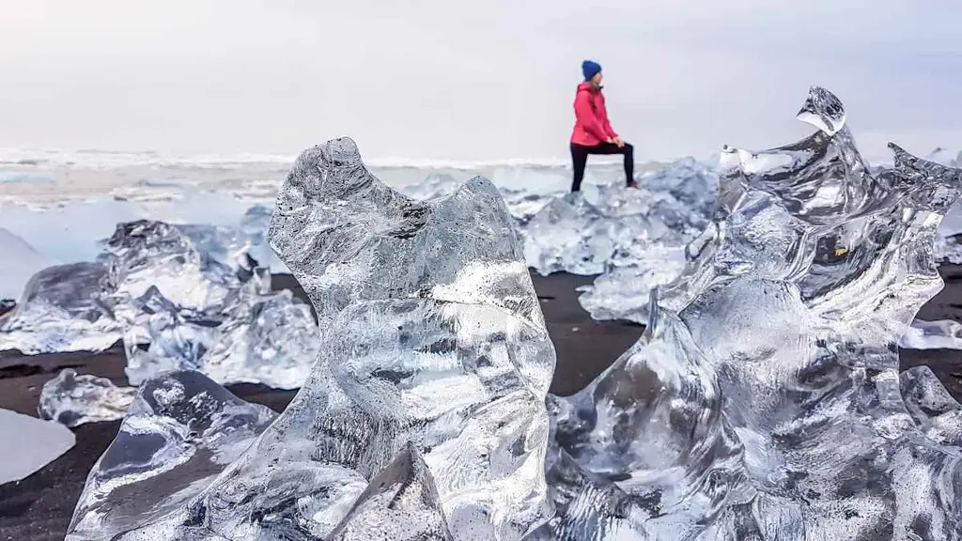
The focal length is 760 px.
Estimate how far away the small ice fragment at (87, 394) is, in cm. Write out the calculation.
Endpoints: (41, 391), (126, 412)
Real span ≈ 16.8 cm
Apparent span = √((126 − 41)² + (412 − 391)²) = 88 px
Depth = focal length × real span / apparent span = 760 × 16.8 / 88 = 145.1 cm
